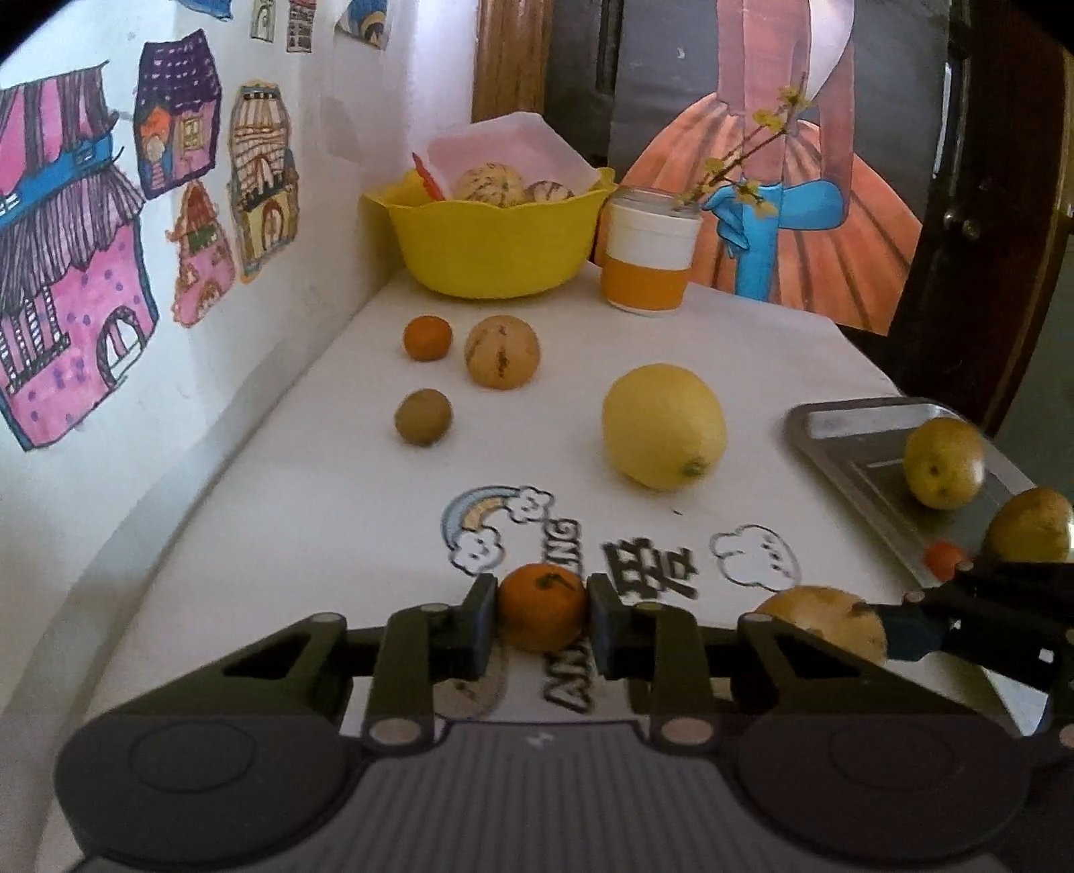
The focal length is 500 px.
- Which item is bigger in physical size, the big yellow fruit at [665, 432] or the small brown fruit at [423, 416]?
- the big yellow fruit
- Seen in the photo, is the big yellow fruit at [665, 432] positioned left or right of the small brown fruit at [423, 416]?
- right
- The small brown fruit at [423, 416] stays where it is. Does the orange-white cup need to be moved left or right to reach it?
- left
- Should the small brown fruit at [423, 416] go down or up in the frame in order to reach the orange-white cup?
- up
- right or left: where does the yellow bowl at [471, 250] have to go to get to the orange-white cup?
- right
